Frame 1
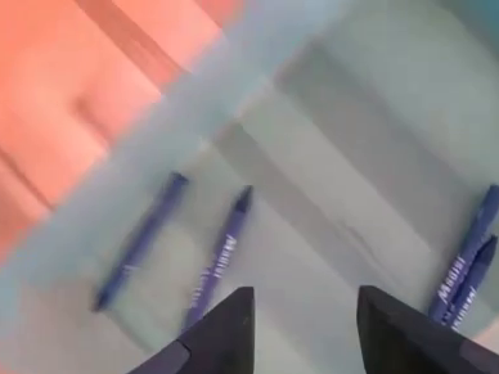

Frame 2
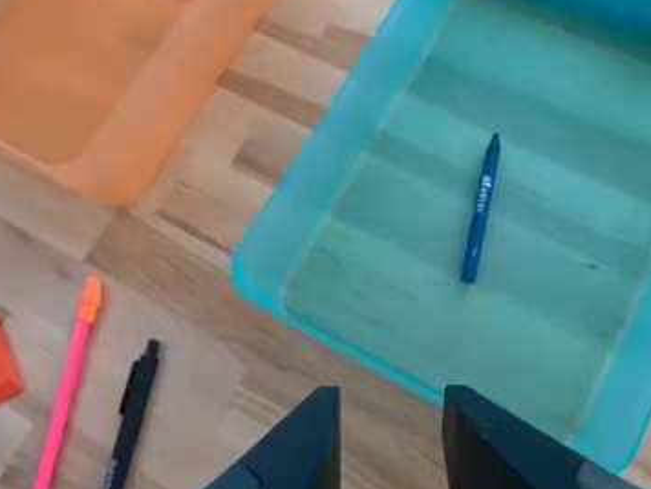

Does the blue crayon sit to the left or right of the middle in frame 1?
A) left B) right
A
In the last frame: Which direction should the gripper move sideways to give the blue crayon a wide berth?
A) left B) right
A
